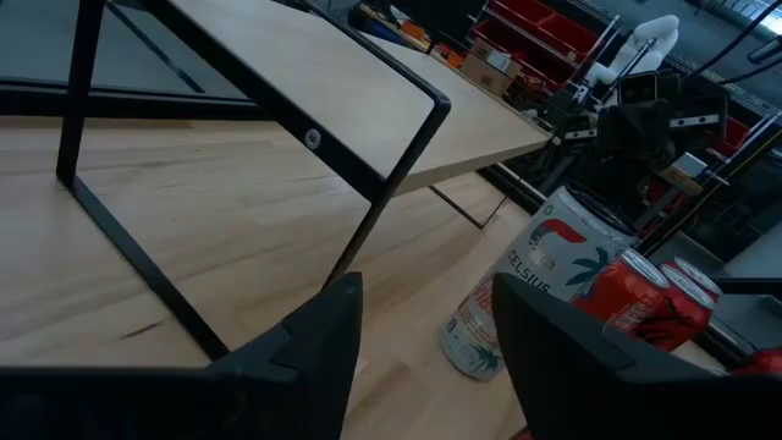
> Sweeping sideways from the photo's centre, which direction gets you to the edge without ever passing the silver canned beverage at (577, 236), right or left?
left
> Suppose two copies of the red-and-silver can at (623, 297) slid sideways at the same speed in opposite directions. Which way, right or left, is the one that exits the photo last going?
left
